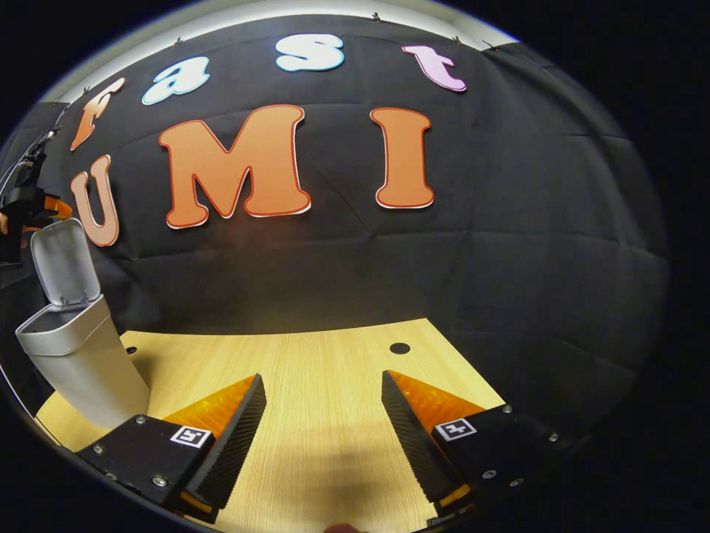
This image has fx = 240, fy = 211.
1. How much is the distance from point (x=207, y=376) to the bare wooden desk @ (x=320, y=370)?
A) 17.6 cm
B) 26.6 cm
B
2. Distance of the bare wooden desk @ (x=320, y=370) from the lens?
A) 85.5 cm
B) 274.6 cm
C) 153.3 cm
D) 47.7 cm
D
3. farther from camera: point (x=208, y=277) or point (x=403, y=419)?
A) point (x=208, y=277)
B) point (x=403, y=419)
A
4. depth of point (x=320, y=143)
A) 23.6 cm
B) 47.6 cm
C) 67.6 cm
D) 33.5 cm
B
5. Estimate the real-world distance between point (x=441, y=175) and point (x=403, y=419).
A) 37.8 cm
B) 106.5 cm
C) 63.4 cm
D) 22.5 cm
C
